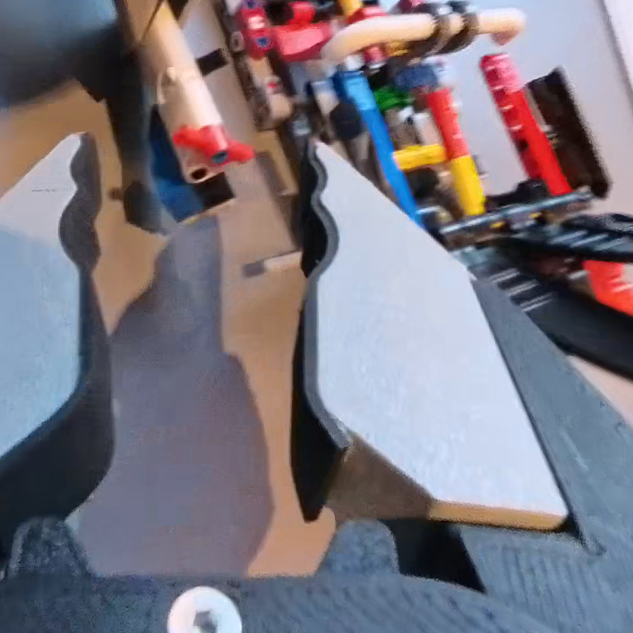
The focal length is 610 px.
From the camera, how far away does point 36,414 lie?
0.229ft

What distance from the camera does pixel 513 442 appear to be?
0.078 metres

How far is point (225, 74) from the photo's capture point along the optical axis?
224 millimetres

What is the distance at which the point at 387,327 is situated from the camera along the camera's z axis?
0.293 feet

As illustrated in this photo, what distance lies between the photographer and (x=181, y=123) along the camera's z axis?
5.59 inches

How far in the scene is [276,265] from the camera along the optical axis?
8.27 inches
